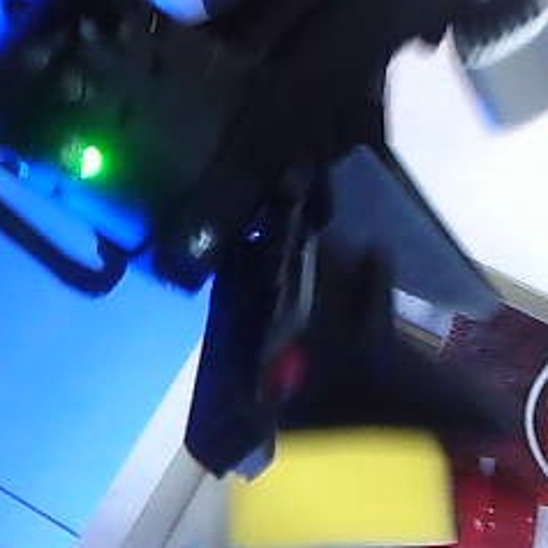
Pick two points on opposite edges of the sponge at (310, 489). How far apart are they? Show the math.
Physical size ≈ 10.1 cm
Edge pixels: (230, 494), (449, 483)
Apparent size = √((449 − 230)² + (494 − 483)²) = 219 px
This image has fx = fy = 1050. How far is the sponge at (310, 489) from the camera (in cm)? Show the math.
Depth = focal length × physical size / apparent size = 1050 × 10.1 / 219 = 48.4 cm
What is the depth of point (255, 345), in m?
0.23
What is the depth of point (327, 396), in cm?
25.9
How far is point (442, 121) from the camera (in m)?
0.43
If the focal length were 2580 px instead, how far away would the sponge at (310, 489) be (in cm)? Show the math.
Depth = focal length × physical size / apparent size = 2580 × 10.1 / 219 = 119.0 cm
